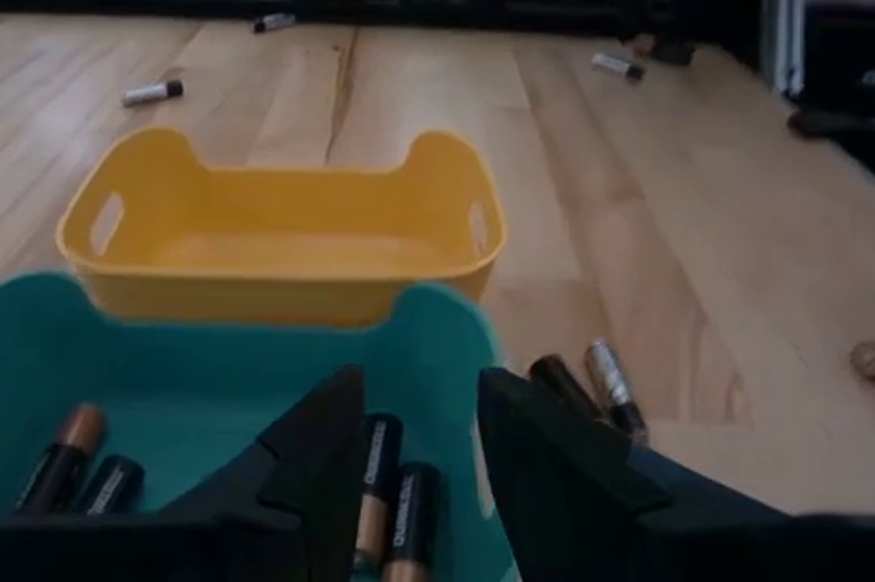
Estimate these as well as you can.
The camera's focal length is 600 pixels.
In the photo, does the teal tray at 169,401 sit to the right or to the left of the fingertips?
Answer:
left
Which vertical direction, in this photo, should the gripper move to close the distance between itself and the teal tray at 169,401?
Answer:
down
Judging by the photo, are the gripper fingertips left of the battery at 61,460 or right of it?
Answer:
right
